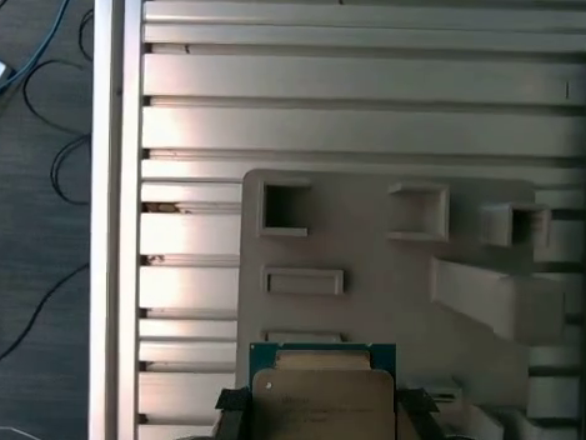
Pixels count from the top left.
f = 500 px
Q1. Please compute the straight-line distance between point 56,190 and point 146,306. (Unit: inches) Return JSON.
A1. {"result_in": 37.0}

Q2. Distance from camera to point 56,190: does it exceed 29in? Return JSON.
A2. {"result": true}

Q3. Depth of point 146,306 from the viewer (inches)? Return JSON.
A3. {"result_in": 14.5}

Q4. What distance is point 525,404 from the camera at (inches)? Return JSON.
A4. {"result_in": 14.4}

Q5. Which is closer to the camera if you compare point 554,343 and point 505,368? Return JSON.
A5. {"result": "point 554,343"}

Q6. Tell me the distance between the camera and point 501,103. (Unit: inches) Return JSON.
A6. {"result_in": 14.6}

